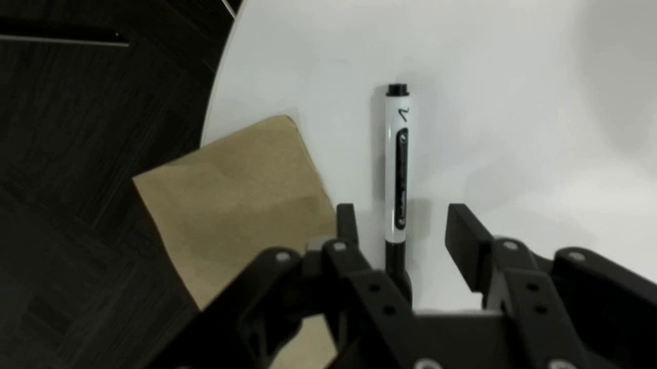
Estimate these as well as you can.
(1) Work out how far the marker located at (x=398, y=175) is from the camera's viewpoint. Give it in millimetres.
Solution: 176 mm
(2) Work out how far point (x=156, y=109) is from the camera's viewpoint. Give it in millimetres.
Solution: 964 mm
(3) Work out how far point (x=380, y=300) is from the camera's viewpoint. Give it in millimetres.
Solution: 91 mm
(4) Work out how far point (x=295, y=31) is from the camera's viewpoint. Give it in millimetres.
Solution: 168 mm
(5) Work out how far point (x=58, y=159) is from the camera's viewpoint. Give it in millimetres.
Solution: 1065 mm
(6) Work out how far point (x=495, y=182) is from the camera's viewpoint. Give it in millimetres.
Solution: 171 mm
